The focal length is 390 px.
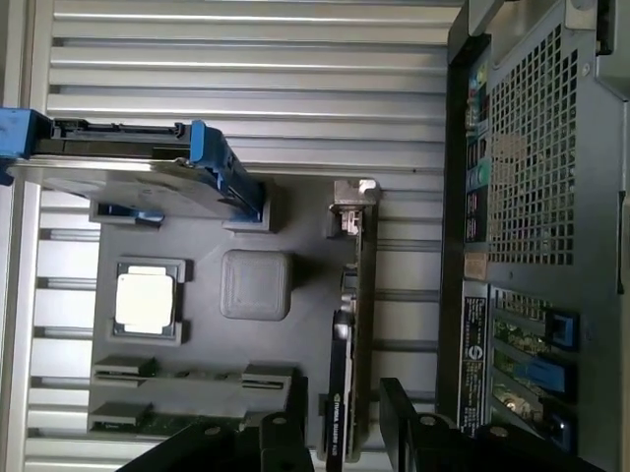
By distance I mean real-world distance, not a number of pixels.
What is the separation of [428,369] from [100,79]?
0.357 metres

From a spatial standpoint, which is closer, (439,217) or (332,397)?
(332,397)

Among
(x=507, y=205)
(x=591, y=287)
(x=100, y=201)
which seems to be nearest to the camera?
(x=591, y=287)

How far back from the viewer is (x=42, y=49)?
32.2 centimetres

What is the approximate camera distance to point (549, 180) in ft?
0.599

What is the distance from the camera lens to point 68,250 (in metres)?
0.313

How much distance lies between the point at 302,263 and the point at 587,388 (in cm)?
19.8

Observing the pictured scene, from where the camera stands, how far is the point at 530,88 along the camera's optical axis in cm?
20.3

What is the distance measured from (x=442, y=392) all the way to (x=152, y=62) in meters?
0.350

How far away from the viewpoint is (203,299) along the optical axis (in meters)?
0.303

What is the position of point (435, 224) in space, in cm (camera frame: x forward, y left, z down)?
(30.7, -9.6, -1.3)

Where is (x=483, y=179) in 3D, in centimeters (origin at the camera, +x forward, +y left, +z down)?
(25.8, -11.3, -4.1)

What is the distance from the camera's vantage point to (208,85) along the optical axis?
318mm

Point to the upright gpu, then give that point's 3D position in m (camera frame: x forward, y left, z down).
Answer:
(356, 265), at (0.248, -0.027, 0.016)

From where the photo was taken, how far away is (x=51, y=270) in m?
0.313

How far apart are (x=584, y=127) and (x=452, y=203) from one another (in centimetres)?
13.4

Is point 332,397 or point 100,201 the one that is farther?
point 100,201

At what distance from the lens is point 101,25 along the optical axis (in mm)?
322
